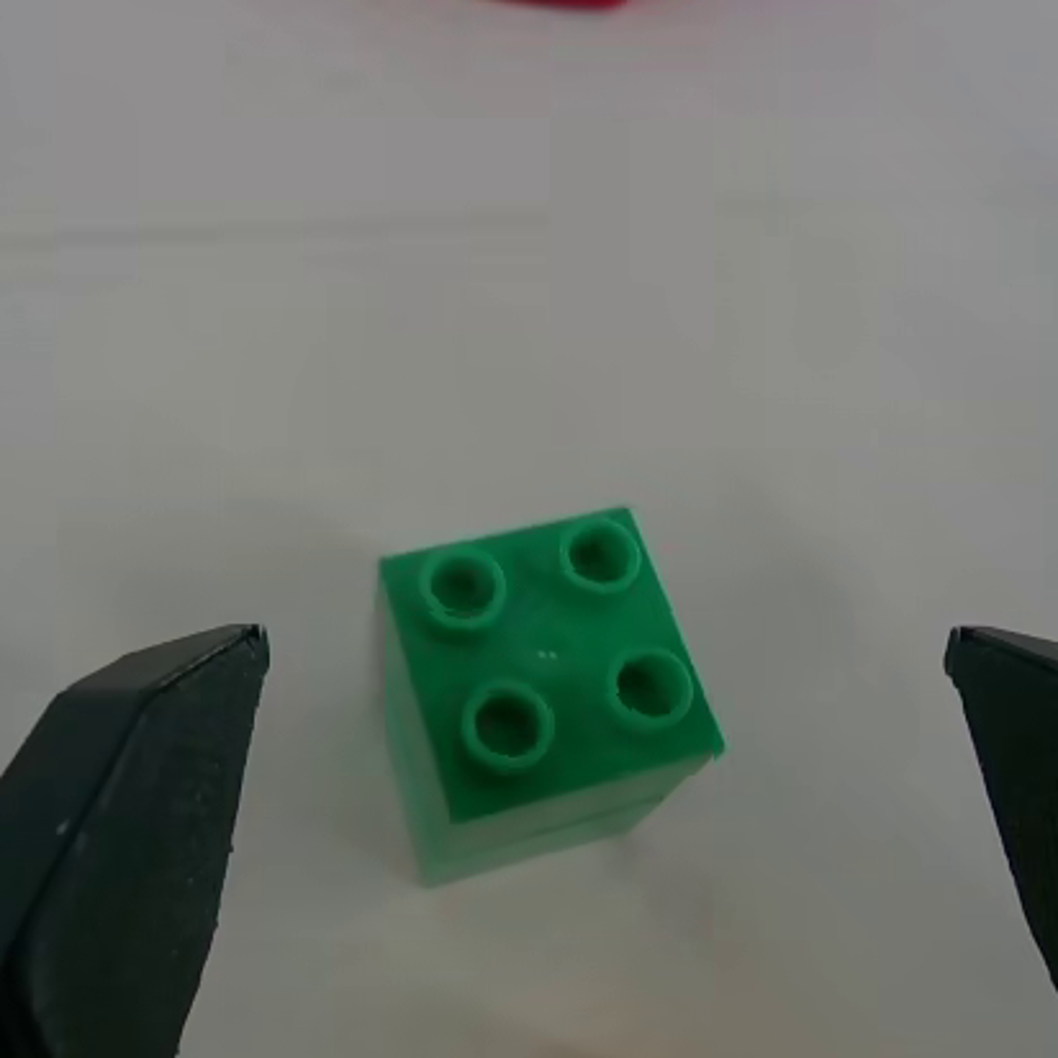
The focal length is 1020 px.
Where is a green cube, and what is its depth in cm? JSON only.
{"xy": [545, 710], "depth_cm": 10.6}
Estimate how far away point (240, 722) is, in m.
0.096
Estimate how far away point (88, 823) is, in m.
0.062
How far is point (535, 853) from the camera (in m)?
0.128
